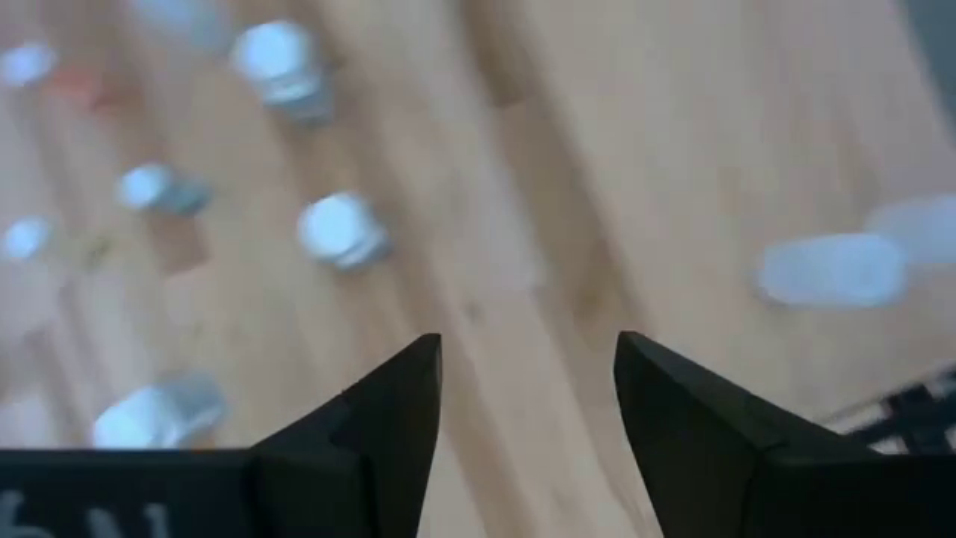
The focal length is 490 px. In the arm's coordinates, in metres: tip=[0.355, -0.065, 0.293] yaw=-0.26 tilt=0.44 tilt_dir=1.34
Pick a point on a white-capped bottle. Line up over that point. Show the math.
White-capped bottle: at (344, 236)
Spot straight below the gripper: (500, 323)
Gap right in the image ≈ -0.108 m
Gap up in the image ≈ 0.059 m
Image right, in the arm's axes = (cos(yaw), sin(yaw)) = (cos(-0.26), sin(-0.26)) = (0.966, -0.257)
Image up, in the arm's axes = (-sin(yaw), cos(yaw)) = (0.257, 0.966)
Move = gap right · image right + gap up · image up = -0.108 · (0.966, -0.257) + 0.059 · (0.257, 0.966) = (-0.089, 0.085) m
Target = tip + move = (0.355, -0.065) + (-0.089, 0.085) = (0.266, 0.020) m
Distance to move = √((-0.089)² + 0.085²) = 0.123 m
Lined up to begin with (within 0.02 m)? 0.123 ≥ 0.02, so no
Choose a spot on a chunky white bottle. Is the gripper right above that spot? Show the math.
Chunky white bottle: at (174, 410)
Spot straight below the gripper: (500, 323)
Gap right in the image ≈ -0.239 m
Gap up in the image ≈ -0.063 m
Image right, in the arm's axes = (cos(yaw), sin(yaw)) = (cos(-0.26), sin(-0.26)) = (0.966, -0.257)
Image up, in the arm's axes = (-sin(yaw), cos(yaw)) = (0.257, 0.966)
Move = gap right · image right + gap up · image up = -0.239 · (0.966, -0.257) + (-0.063) · (0.257, 0.966) = (-0.247, 0.001) m
Target = tip + move = (0.355, -0.065) + (-0.247, 0.001) = (0.108, -0.064) m
Distance to move = √((-0.247)² + 0.001²) = 0.247 m
Lined up (within 0.02 m)? 0.247 ≥ 0.02, so no
